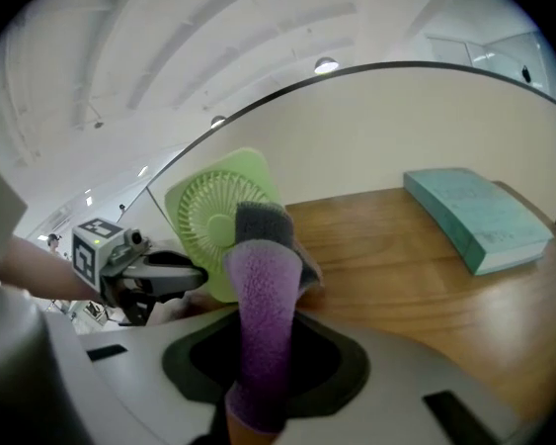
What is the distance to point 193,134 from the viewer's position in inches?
168.03

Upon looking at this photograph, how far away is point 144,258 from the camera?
158mm

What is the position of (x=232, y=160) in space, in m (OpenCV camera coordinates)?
(-0.040, -0.056, 0.126)

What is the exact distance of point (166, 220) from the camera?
2.266ft

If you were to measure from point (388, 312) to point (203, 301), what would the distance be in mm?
248

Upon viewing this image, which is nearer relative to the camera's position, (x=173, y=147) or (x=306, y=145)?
(x=306, y=145)

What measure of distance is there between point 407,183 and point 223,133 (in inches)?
17.97

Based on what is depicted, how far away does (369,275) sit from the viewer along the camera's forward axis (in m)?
0.15

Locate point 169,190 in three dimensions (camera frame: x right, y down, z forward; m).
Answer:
(-0.122, -0.038, 0.144)

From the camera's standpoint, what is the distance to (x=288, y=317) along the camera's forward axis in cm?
7.4

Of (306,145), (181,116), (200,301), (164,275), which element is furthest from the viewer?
(181,116)

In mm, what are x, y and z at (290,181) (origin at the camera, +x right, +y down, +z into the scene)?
(33, -104, 372)

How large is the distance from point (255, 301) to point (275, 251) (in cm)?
3.1

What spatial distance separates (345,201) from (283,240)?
267 mm

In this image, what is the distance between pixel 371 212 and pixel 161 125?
5.54 m

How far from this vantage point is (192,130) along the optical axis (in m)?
4.16

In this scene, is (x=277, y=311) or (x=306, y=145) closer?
(x=277, y=311)

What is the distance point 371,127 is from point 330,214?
0.20m

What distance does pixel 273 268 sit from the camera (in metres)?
0.08

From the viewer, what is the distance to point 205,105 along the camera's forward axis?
3934 mm

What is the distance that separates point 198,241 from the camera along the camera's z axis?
0.16m

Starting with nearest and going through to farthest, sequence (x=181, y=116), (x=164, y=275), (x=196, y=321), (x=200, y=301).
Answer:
(x=196, y=321), (x=164, y=275), (x=200, y=301), (x=181, y=116)
